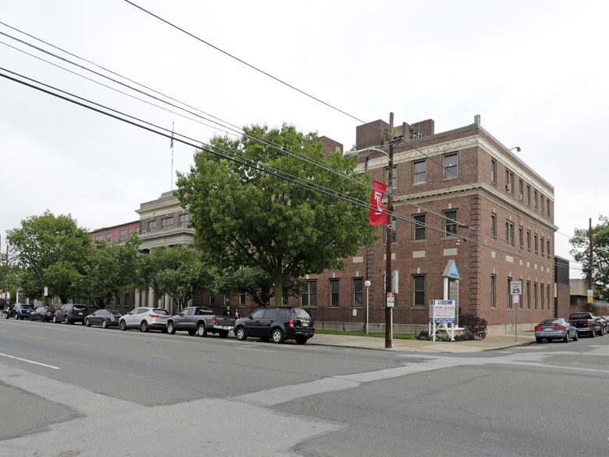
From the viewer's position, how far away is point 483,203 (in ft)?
104

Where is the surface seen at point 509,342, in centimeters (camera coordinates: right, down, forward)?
(1094, 606, 2623)

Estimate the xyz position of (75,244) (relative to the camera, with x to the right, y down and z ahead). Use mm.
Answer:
(-24817, 1725, 52430)

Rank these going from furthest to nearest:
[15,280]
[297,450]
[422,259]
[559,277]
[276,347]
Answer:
1. [15,280]
2. [559,277]
3. [422,259]
4. [276,347]
5. [297,450]

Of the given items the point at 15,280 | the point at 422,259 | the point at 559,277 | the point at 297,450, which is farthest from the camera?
the point at 15,280

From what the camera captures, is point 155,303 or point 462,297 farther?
point 155,303

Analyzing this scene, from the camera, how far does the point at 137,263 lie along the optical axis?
44.2 meters

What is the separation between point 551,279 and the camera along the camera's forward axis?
45.6 meters

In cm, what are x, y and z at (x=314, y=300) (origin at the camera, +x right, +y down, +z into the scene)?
(83, 574, 3899)

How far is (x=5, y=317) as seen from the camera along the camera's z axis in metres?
58.3

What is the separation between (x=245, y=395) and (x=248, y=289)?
85.8 feet

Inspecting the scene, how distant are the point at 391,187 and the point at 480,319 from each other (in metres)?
11.4

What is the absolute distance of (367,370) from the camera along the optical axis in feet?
41.9

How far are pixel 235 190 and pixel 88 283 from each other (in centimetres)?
3067

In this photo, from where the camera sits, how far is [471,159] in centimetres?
3139

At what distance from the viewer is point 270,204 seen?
23955 millimetres

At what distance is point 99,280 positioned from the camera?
44894 millimetres

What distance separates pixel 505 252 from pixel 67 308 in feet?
118

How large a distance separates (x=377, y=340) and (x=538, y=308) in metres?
22.6

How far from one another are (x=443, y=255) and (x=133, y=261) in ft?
91.7

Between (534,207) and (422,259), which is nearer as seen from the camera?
(422,259)

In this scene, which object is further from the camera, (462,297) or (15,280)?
(15,280)

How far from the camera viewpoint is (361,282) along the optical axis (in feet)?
119
